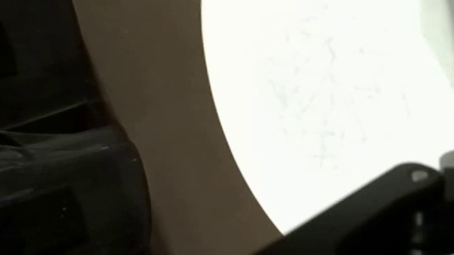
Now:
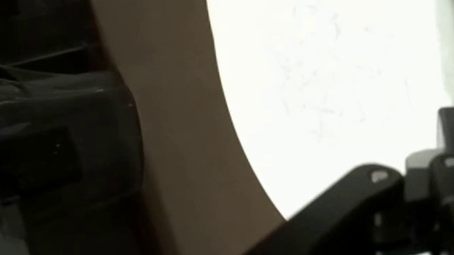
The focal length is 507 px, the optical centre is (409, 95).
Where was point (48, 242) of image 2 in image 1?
out of view
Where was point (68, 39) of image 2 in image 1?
[66, 96]
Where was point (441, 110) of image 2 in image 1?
moved
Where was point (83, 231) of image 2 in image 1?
out of view
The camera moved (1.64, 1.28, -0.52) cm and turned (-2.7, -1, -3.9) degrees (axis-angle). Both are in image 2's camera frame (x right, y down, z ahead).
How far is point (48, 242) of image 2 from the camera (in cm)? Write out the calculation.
Match in image 1: out of view, so can't triangulate
Estimated depth ≈ 58.1 cm
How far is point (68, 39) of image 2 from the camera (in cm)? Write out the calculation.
Match in image 1: (66, 96)
Lens distortion: small
Without the rotation = (66, 96) rotated by (2.7, 1, 3.9) degrees = (80, 49)
Disparity in x = 80 - 68 = 12 px
Pixels from centre = 80 - 409 = -329 px
Depth = (focal length · move right - pixels from centre · move ahead) / disparity = (507 · 1.64 - (-329) · (-0.52)) / 12 = (831.48 - 171.08) / 12 = 660.4 / 12 = 55.0 cm
